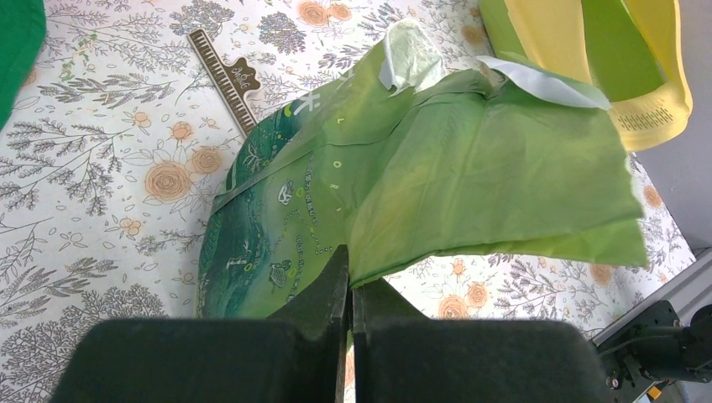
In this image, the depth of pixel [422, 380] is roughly 0.030 metres.
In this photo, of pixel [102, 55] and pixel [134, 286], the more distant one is pixel [102, 55].
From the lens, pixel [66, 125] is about 0.322 metres away.
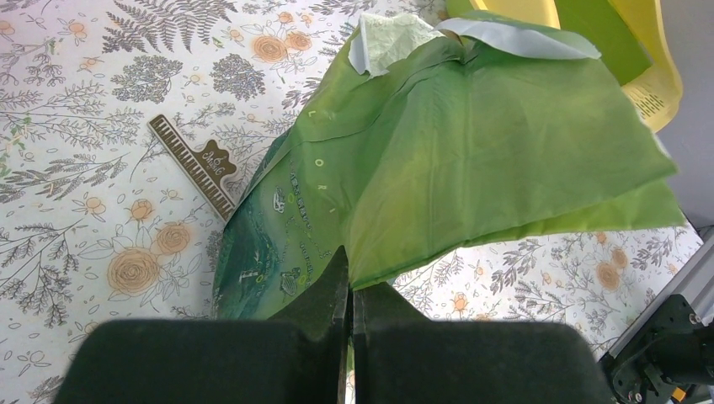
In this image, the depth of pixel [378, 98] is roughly 0.169 metres.
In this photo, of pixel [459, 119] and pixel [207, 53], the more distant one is pixel [207, 53].
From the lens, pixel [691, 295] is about 0.525 metres away.
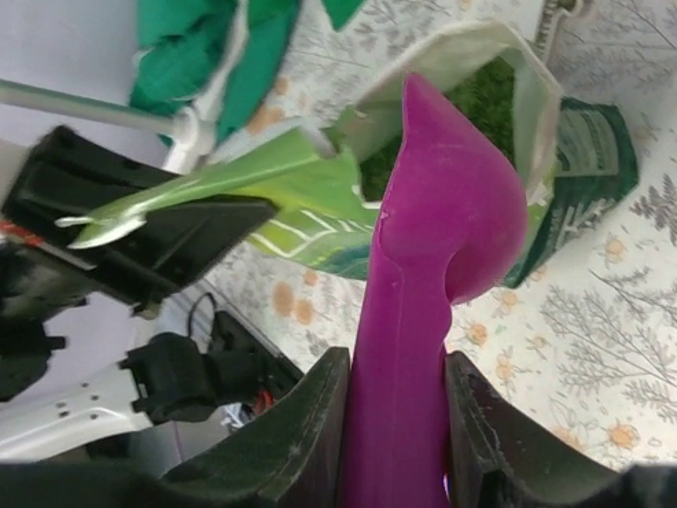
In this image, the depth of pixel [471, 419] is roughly 0.093 metres.
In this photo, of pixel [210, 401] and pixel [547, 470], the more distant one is pixel [210, 401].
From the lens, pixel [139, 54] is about 0.730 metres away.
